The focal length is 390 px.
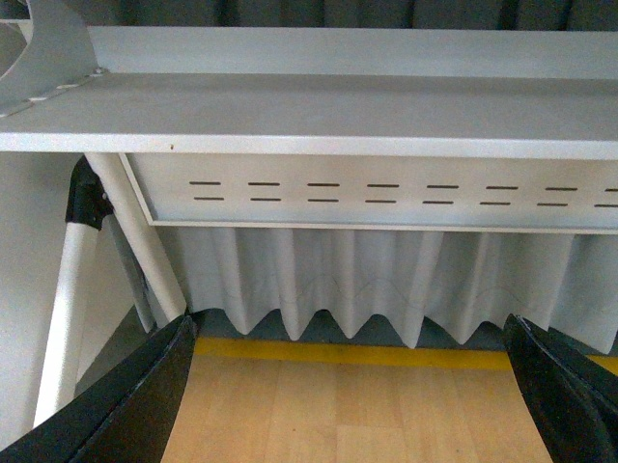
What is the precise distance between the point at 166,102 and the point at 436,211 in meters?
0.410

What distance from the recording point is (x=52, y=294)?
54.0 cm

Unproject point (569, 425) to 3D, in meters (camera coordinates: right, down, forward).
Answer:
(0.052, 0.038, 0.077)

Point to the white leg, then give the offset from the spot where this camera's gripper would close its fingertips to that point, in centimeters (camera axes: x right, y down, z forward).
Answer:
(68, 299), offset (-31.8, 5.9, 38.9)

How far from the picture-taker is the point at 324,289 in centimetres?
76.1

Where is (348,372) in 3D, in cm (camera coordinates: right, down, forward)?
(8.0, 27.5, 78.0)

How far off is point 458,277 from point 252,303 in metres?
0.403

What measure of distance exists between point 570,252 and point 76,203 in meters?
0.764

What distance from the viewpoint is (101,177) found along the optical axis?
52.2cm

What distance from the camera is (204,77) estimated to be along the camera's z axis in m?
0.501

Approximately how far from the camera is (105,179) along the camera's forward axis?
525 millimetres

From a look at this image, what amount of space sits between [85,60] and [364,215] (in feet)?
1.401

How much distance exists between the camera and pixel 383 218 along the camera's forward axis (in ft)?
2.016

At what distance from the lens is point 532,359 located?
0.284 ft

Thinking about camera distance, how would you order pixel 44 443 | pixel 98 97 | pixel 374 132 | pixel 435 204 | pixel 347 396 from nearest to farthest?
pixel 44 443 < pixel 374 132 < pixel 98 97 < pixel 435 204 < pixel 347 396

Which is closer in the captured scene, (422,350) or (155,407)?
(155,407)

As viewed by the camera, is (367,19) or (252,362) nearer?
(367,19)

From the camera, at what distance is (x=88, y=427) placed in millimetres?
63
